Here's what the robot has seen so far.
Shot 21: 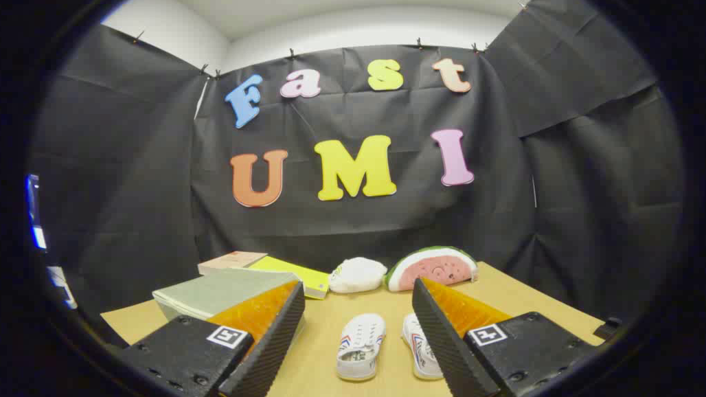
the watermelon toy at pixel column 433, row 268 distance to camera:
61.4 cm
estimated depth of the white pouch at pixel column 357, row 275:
62.2 cm
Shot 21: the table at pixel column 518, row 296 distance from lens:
39.4 cm
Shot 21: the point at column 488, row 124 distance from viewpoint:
93.0 cm
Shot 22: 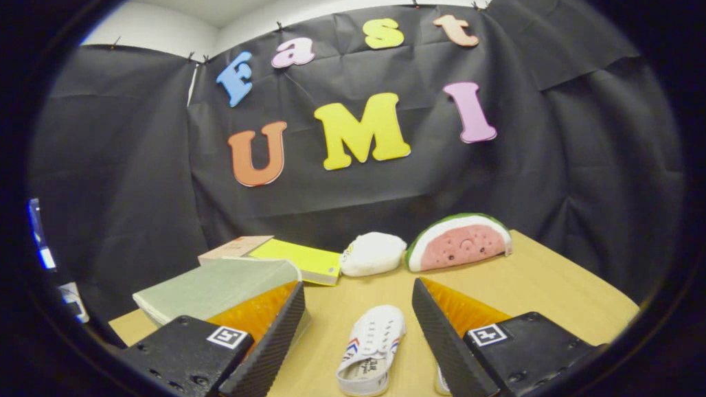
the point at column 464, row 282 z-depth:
42.2 cm
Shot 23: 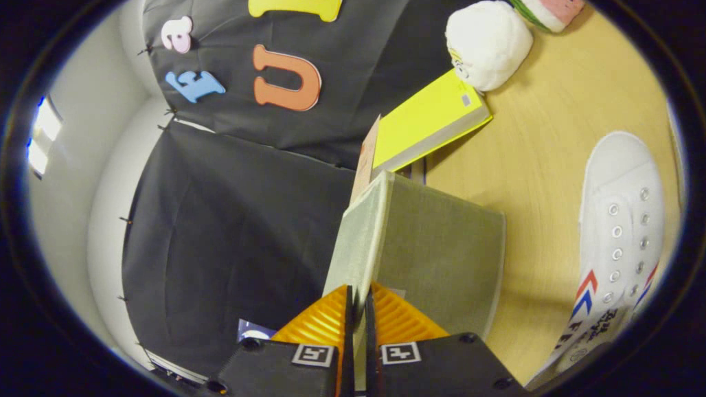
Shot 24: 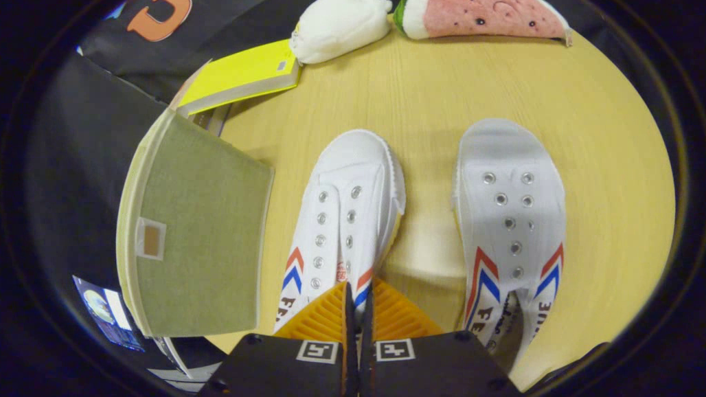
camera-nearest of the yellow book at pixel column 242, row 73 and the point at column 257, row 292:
The point at column 257, row 292
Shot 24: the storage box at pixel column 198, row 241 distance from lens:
17.9 cm
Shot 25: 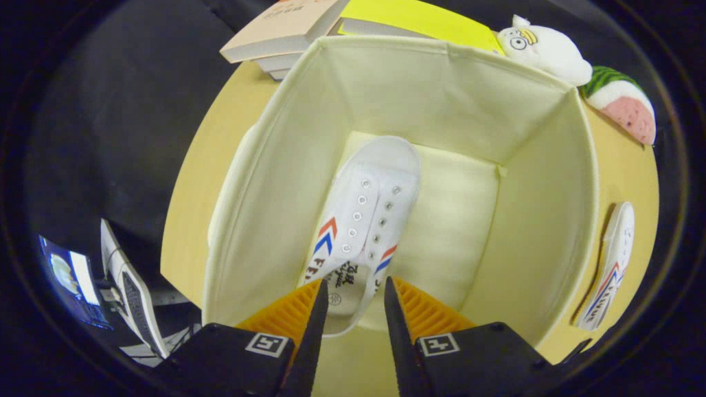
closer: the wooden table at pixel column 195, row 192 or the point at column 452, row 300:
The point at column 452, row 300
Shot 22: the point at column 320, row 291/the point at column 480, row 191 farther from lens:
The point at column 480, row 191
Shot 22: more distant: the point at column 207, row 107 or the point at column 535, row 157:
The point at column 207, row 107
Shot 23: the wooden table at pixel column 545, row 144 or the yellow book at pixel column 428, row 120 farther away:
The yellow book
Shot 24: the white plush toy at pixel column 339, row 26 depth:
21.7 cm
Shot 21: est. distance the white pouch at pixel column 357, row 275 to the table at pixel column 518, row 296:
47.1 cm
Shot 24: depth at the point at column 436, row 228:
18.3 cm
